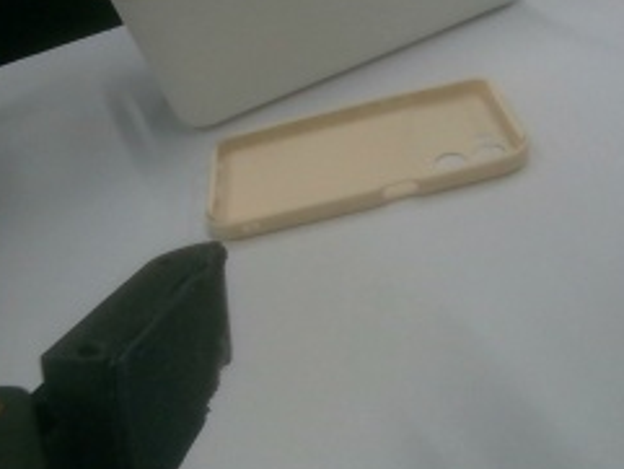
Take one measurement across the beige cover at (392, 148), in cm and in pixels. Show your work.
Actual size ~ 16.8 cm
Edges: (211, 194), (512, 119)
Size in the image = sqrt((512 - 211)**2 + (194 - 119)**2) = 310 px
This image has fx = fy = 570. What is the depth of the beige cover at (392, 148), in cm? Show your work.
Distance = focal length * actual size / size in the image = 570 * 16.8 / 310 = 30.9 cm
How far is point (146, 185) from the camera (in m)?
0.325
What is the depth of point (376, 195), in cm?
27.6
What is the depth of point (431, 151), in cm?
30.4
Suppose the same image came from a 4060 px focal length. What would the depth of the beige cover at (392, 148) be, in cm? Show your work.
Distance = focal length * actual size / size in the image = 4060 * 16.8 / 310 = 220.0 cm
